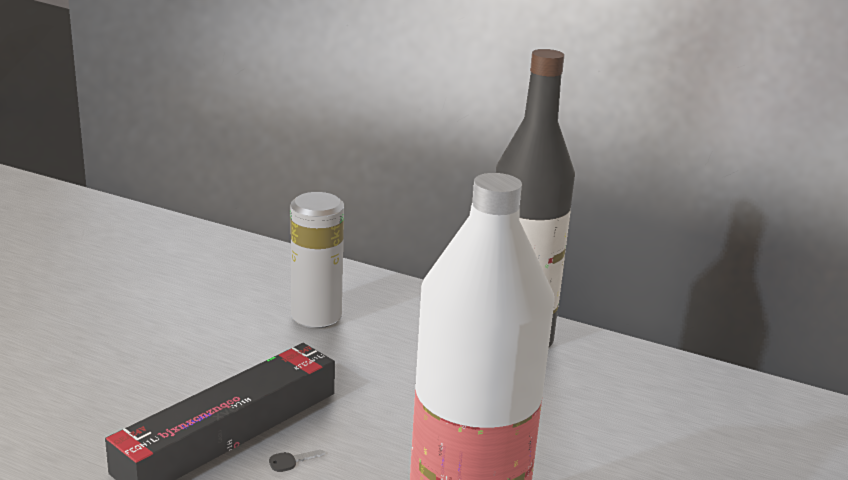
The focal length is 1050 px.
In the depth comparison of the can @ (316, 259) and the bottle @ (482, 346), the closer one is the bottle.
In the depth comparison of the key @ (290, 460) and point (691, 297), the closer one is the key @ (290, 460).
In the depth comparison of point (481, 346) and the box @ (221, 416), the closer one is point (481, 346).
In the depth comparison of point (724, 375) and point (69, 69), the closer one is point (724, 375).
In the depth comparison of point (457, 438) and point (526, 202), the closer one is point (457, 438).
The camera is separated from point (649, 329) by 1383mm.
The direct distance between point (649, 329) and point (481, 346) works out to 769mm.
